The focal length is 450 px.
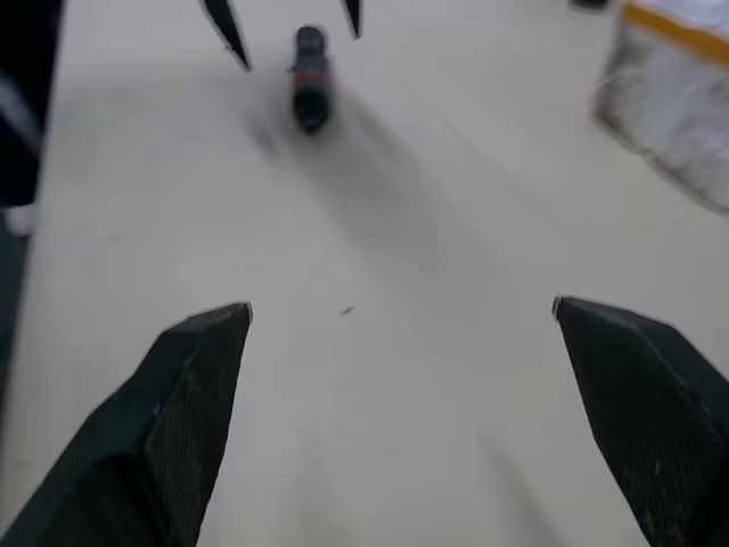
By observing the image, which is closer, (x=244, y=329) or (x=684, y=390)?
(x=684, y=390)

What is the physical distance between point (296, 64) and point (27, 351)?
0.29m

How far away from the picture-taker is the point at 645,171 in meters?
0.37

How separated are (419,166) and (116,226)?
0.22 meters

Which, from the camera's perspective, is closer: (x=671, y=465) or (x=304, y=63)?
(x=671, y=465)

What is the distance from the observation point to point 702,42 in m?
0.30

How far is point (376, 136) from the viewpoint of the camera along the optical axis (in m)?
0.37

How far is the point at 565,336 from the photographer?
0.10m

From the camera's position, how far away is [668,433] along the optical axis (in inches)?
2.57

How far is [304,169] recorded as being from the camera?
0.34 m

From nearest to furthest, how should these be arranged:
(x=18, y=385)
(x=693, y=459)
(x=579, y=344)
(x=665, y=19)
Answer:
(x=693, y=459)
(x=579, y=344)
(x=18, y=385)
(x=665, y=19)

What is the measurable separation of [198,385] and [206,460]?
0.01m

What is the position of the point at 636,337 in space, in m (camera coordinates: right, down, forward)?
(0.046, 0.010, 0.074)

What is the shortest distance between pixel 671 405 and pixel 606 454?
2.2cm

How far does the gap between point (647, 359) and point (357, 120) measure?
0.35m

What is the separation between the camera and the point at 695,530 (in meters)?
0.06

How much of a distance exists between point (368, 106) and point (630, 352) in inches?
14.45

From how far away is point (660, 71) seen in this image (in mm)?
334

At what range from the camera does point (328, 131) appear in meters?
0.37

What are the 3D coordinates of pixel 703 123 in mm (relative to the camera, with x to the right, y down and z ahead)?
(246, -108, 317)

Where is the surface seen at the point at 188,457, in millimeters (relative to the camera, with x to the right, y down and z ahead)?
(-26, 28, 68)

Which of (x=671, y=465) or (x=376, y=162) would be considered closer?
(x=671, y=465)

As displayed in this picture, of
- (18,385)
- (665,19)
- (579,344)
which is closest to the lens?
(579,344)
